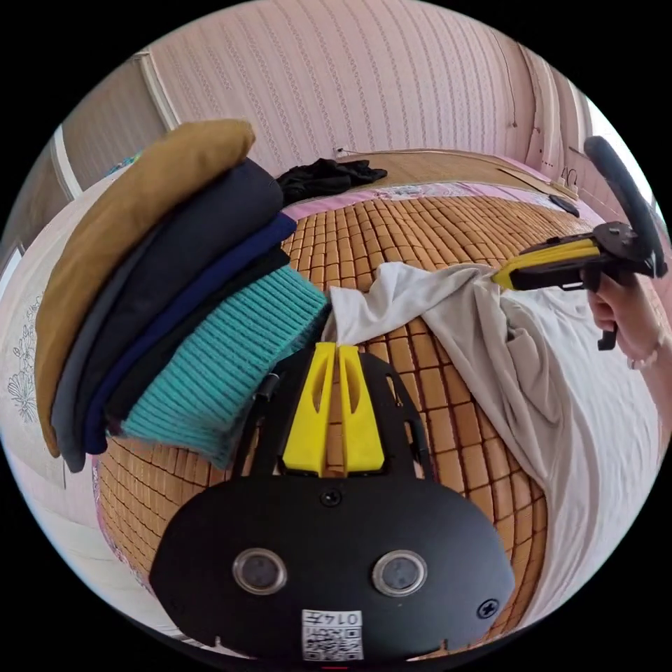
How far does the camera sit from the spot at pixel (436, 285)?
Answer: 254 mm.
